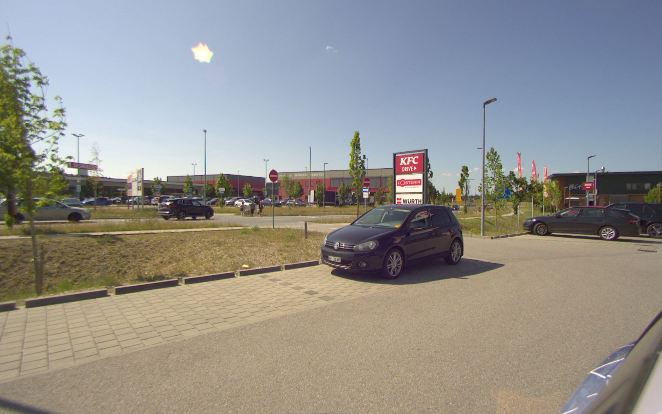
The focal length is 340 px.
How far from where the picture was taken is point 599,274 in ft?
24.1

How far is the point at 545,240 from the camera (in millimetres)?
13948

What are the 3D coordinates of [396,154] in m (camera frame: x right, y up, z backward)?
(4.44, 2.99, -21.74)

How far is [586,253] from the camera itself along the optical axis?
10.7 metres

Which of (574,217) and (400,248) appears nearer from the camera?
(400,248)

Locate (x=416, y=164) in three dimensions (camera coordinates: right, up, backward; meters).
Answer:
(5.34, 2.20, -20.34)

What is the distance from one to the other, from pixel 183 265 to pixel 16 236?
27.5 ft

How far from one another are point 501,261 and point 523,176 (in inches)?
1050

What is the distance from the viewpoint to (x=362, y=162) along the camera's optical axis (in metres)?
27.5

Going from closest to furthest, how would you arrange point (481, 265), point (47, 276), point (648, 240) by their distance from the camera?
point (481, 265)
point (47, 276)
point (648, 240)

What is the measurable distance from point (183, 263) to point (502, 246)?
10.5 meters

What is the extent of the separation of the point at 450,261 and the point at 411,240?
6.75ft

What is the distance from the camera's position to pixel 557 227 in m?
16.7

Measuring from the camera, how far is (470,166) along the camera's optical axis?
43.0 metres

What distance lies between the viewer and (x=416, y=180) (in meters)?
20.4

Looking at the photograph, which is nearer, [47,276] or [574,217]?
[47,276]

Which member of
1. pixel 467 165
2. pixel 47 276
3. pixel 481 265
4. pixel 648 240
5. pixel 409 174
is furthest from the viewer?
pixel 467 165

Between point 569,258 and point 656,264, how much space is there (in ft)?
6.11

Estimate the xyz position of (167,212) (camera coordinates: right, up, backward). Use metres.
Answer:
(-11.70, -0.67, -25.19)

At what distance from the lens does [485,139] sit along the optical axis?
15650 mm

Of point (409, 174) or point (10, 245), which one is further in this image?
point (409, 174)

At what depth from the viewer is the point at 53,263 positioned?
10515mm

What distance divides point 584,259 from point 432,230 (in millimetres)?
5084
